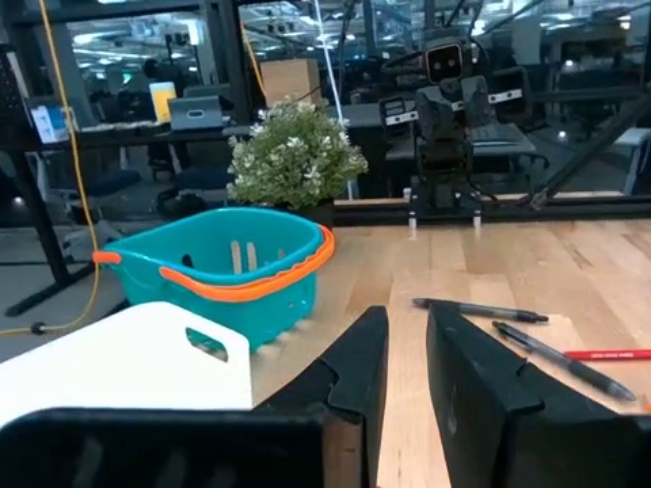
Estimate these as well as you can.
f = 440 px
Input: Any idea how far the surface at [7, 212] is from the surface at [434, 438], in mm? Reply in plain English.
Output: The surface at [434, 438] lies at a distance from the surface at [7, 212] of about 4964 mm.
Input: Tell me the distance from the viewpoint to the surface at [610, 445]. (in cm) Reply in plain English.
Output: Along the camera's viewing axis, the surface at [610, 445] is 3.7 cm out.
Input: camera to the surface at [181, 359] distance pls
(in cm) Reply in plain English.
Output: The distance between the lens and the surface at [181, 359] is 37.1 cm.
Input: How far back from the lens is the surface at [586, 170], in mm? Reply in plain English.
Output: The z-distance from the camera to the surface at [586, 170] is 720 mm.
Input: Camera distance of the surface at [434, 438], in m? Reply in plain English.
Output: The surface at [434, 438] is at a depth of 0.302 m.
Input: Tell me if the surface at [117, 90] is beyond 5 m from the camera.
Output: No
